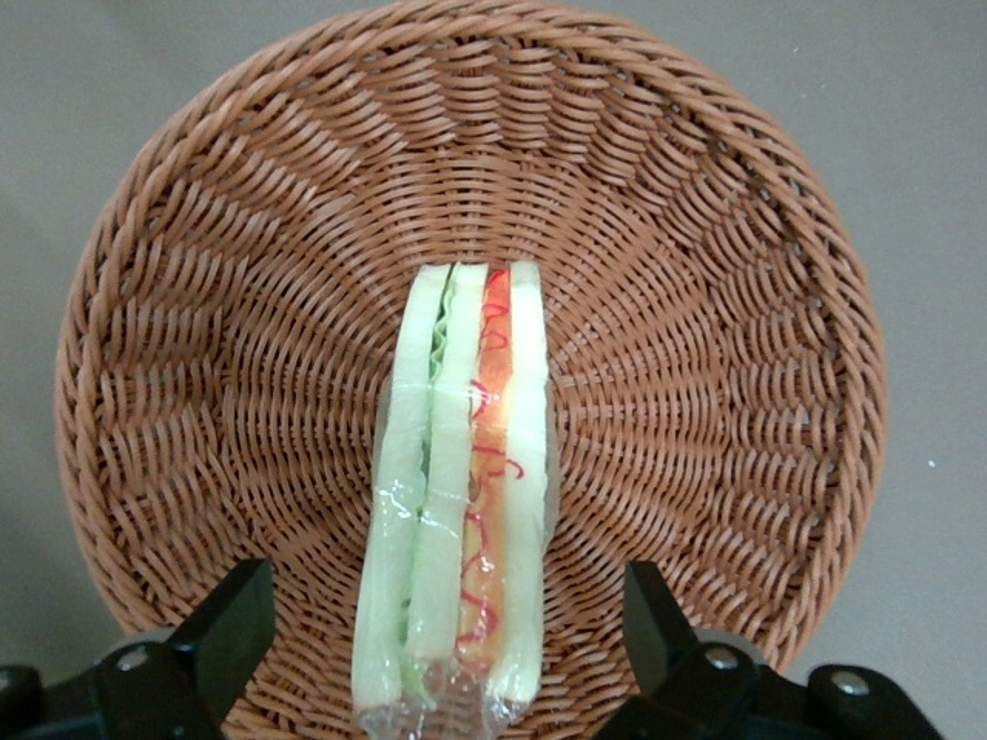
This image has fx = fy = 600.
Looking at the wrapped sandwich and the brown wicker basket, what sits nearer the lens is the wrapped sandwich.
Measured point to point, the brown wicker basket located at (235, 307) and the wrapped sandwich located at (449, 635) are seventeen centimetres apart.
